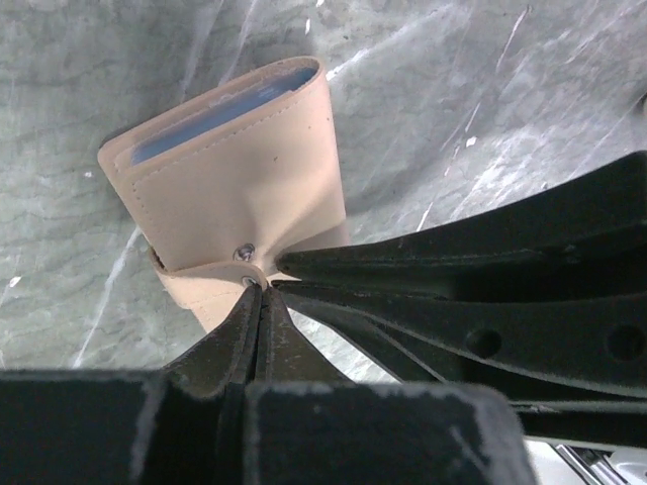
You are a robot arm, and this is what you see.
> Measure the spot at pixel <624, 202> to the spot at pixel <113, 155>, straight line. Measure in cm. Tell me briefly.
My estimate is 13.7cm.
> Is the camera closer to the spot at pixel <113, 155> than to the spot at pixel <575, 77>? (Y/N)
Y
> Is it the spot at pixel <246, 239> or the spot at pixel <624, 202> that's closer to the camera? Tell me briefly.
The spot at pixel <624, 202> is in front.
> What's the camera's distance to the spot at pixel <571, 221> (cm)? Tell me briefly.
Close to 12.2cm.
> need distance the spot at pixel <246, 239> to the spot at pixel <26, 224>
Measure in cm. Tell me briefly.
Around 7.1cm.
> I need the actual distance from the spot at pixel <571, 221> to the spot at pixel <575, 77>, not the on-screen one. Measure in cm. Tell me briefly.
Somewhere around 17.8cm.
> Is the spot at pixel <26, 224> less than 20cm away from where the picture was taken? (Y/N)
Y
